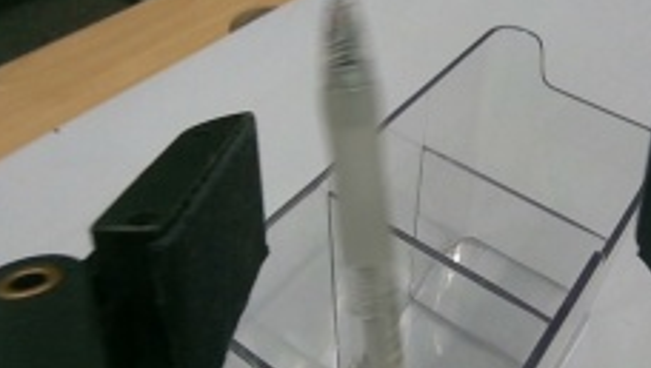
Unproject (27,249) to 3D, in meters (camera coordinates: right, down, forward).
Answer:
(-0.118, 0.026, 0.265)

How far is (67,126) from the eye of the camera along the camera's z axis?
1.038 feet

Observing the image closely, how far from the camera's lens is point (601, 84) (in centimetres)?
32.4

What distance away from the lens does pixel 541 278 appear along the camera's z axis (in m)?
0.23

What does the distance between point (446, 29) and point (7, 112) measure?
24.8cm

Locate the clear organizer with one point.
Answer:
(475, 272)

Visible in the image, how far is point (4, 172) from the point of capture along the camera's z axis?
29.6 cm

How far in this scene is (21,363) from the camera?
2.58 inches

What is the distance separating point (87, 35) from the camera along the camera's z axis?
40.8cm

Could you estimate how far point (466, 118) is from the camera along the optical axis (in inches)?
7.49

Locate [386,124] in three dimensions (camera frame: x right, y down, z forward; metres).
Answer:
(0.016, -0.016, 0.161)

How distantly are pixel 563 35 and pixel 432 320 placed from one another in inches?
8.59

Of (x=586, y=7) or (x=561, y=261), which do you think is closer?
(x=561, y=261)

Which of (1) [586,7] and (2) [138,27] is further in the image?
(2) [138,27]

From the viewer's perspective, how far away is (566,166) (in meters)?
0.19

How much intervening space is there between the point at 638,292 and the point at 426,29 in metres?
0.20

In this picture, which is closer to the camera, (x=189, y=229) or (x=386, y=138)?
(x=189, y=229)

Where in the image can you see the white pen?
(364, 229)

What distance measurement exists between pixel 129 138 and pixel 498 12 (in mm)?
228
